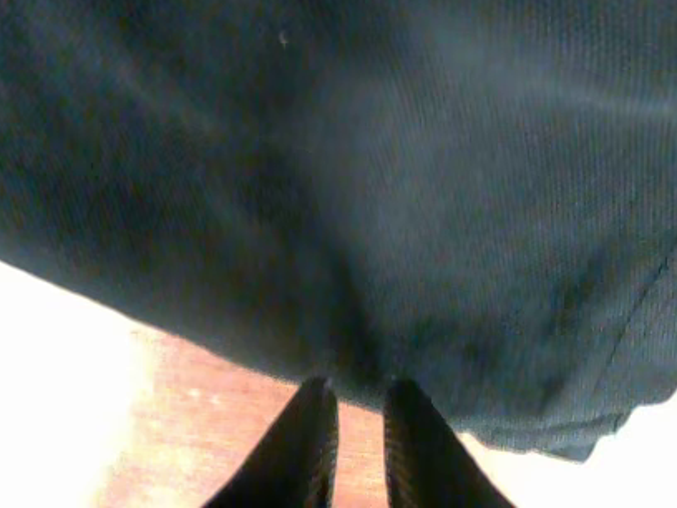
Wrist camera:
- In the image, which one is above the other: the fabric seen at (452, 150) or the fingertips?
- the fabric seen at (452, 150)
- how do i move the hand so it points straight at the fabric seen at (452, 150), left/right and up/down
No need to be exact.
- right by 2 cm, then up by 4 cm
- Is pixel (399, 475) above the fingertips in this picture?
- no
